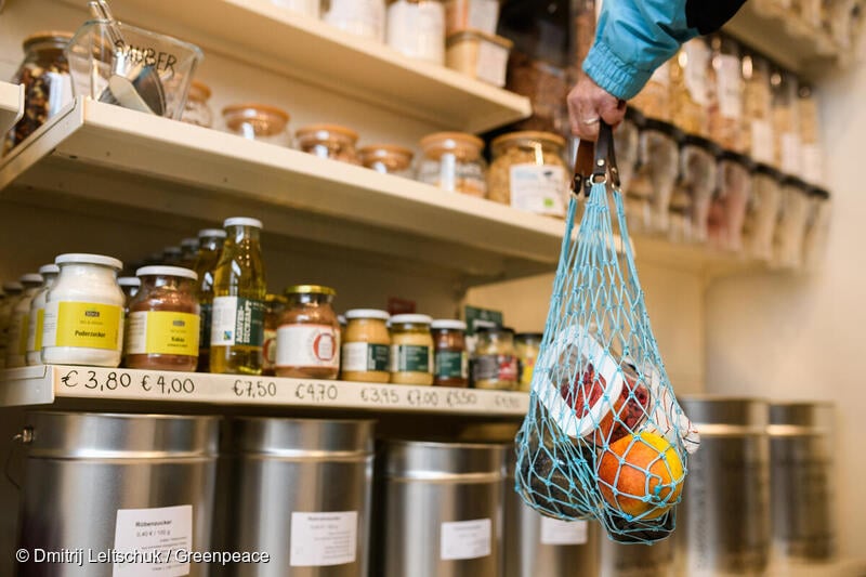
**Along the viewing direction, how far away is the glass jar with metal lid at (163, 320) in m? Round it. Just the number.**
1.5

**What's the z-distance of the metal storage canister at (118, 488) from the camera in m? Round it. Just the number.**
1.5

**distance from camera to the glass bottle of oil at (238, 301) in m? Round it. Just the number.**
1.6

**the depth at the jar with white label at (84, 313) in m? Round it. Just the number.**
1.5

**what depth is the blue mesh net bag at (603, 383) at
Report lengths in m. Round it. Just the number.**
1.4

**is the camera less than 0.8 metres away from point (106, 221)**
no

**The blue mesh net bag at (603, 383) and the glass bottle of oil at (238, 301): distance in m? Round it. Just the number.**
0.5

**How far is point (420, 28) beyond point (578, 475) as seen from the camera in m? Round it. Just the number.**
0.6

